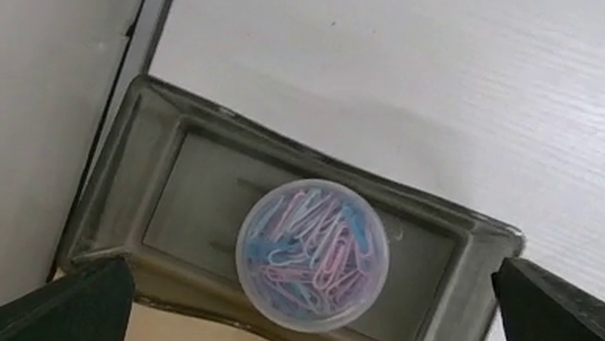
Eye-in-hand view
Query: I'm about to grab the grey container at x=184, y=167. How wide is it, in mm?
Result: 90 millimetres.
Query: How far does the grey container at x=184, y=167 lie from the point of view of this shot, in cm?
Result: 29.2 centimetres.
